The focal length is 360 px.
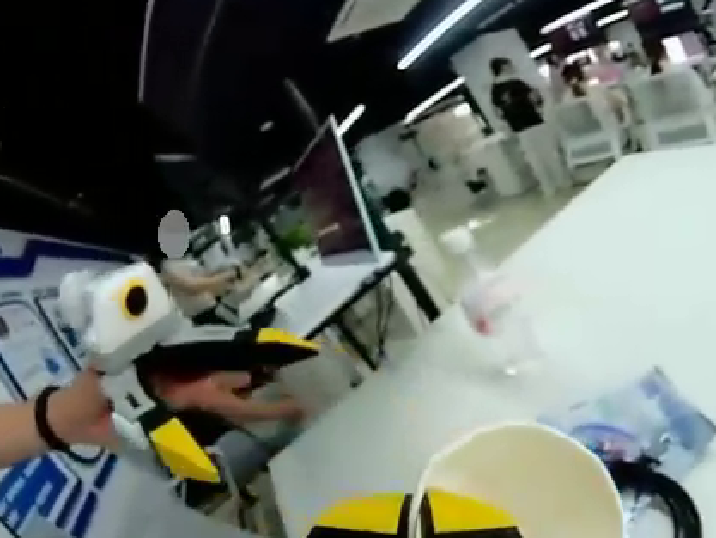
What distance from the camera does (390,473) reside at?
1.172 ft

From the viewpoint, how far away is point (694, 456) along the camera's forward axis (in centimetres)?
14.9

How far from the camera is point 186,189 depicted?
1485 mm

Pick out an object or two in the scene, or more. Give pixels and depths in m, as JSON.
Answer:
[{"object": "cup", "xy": [527, 499], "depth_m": 0.091}]

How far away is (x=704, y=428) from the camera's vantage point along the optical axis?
0.150 metres

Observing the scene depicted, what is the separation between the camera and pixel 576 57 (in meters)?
2.428

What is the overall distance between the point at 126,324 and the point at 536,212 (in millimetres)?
3237

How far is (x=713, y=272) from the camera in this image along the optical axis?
282 mm

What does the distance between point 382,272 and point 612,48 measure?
329.2cm

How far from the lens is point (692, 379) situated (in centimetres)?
20.9

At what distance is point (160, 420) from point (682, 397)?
36.3 cm

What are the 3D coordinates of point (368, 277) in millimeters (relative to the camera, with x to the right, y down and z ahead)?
(16, 13, 554)

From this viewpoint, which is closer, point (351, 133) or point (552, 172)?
point (552, 172)

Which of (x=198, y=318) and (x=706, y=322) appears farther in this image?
(x=198, y=318)

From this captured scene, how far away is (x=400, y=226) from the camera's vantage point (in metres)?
1.942

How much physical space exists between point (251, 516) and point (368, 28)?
3.703 m

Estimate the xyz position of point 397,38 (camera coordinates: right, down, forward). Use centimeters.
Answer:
(39.3, -298.6, 401.7)

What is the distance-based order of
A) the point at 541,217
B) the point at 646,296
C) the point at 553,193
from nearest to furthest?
the point at 646,296 < the point at 541,217 < the point at 553,193
